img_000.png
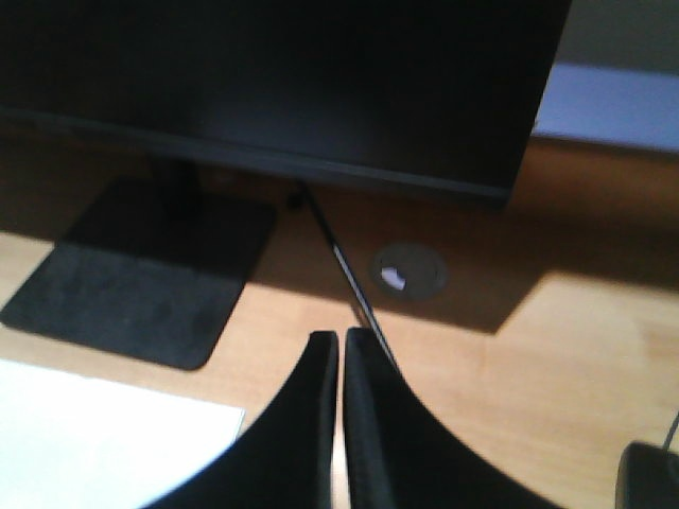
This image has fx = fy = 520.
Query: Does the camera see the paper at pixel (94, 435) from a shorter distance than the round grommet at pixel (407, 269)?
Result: yes
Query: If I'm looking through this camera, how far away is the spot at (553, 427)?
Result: 36.1 centimetres
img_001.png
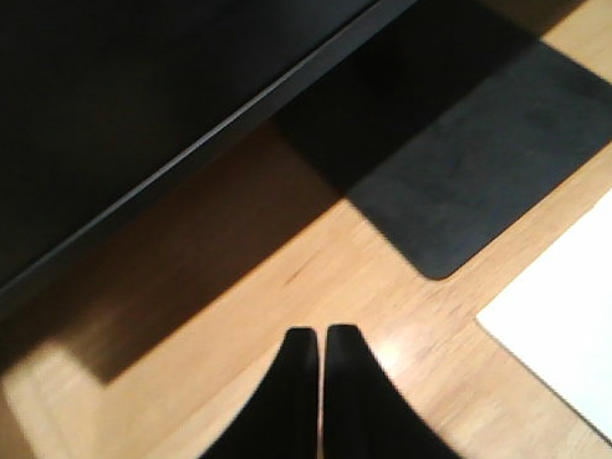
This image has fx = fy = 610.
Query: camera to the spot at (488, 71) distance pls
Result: 41.5 centimetres
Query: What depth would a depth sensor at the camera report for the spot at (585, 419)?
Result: 30.5 centimetres
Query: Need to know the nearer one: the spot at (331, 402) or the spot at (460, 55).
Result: the spot at (331, 402)
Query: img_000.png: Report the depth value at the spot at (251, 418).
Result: 35.7 centimetres
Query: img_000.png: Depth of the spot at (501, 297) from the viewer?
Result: 44.8 centimetres
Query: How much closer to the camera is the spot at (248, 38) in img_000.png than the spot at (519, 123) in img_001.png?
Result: 12.5 centimetres
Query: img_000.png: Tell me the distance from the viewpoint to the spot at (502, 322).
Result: 42.8 centimetres
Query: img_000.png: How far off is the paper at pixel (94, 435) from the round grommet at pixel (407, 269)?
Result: 27.0 centimetres
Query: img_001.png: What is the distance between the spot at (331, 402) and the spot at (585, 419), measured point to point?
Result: 25.5 centimetres
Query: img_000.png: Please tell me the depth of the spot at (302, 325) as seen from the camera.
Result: 41.7 centimetres
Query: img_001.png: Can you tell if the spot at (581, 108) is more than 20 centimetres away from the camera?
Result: yes
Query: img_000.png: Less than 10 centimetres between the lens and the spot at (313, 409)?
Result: yes
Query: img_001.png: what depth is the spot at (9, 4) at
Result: 18.5 centimetres
